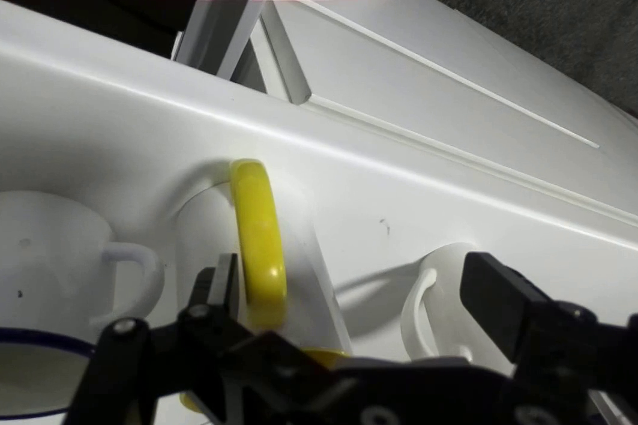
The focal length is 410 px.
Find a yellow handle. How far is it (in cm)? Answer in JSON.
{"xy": [257, 233], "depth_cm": 15.1}
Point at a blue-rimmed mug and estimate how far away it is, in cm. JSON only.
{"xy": [12, 286], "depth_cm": 16.2}
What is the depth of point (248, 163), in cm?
17.6
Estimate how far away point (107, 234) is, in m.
0.22
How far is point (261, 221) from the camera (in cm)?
15.3
